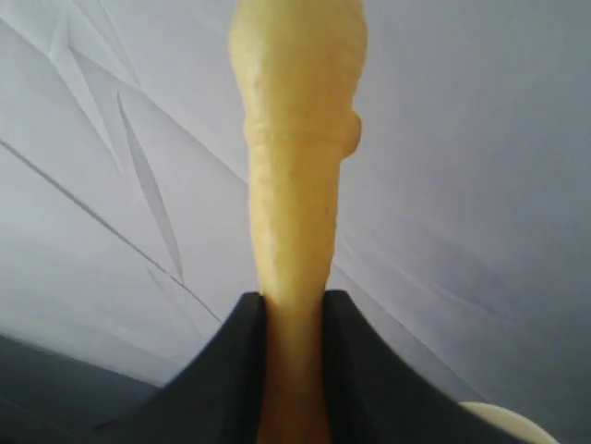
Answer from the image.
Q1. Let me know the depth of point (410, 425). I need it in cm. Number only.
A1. 6.2

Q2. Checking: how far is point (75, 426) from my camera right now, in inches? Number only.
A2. 48.8

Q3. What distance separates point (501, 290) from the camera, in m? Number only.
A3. 0.368

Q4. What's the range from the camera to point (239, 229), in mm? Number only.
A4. 380

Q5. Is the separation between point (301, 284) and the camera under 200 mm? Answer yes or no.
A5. yes

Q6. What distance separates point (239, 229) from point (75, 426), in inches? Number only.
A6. 46.1

